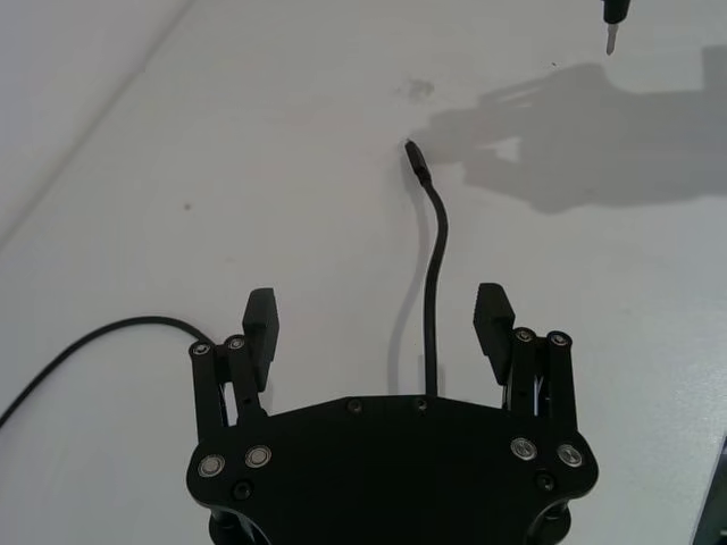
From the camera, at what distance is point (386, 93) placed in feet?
1.307

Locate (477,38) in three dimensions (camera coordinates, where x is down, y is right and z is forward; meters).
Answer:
(-0.206, 0.101, 0.401)

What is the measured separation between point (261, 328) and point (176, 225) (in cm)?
26.4

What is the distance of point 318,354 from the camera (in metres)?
0.293

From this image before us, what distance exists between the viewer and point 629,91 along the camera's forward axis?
0.329 metres

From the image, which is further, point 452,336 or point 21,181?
point 21,181

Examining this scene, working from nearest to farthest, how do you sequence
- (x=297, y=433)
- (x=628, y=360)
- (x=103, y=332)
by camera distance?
1. (x=297, y=433)
2. (x=628, y=360)
3. (x=103, y=332)

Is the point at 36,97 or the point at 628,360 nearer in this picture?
the point at 628,360

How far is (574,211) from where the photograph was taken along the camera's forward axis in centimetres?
29.4

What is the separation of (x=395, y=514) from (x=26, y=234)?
474mm

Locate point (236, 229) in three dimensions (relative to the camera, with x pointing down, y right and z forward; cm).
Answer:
(-2.9, -10.4, 36.3)

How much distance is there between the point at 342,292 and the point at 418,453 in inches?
8.42

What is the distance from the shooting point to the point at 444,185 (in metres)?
0.331

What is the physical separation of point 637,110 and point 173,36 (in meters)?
0.505

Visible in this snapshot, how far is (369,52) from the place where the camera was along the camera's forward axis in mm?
433

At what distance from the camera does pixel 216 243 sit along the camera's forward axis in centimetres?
36.0

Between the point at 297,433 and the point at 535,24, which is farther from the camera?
the point at 535,24

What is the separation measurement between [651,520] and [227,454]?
21.7cm

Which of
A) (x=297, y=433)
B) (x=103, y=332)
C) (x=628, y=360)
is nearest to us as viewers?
(x=297, y=433)

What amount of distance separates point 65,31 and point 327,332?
0.400 m

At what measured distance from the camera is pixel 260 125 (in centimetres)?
41.9

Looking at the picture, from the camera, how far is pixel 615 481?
0.729ft

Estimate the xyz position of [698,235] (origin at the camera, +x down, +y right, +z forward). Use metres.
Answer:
(-0.018, 0.203, 0.270)
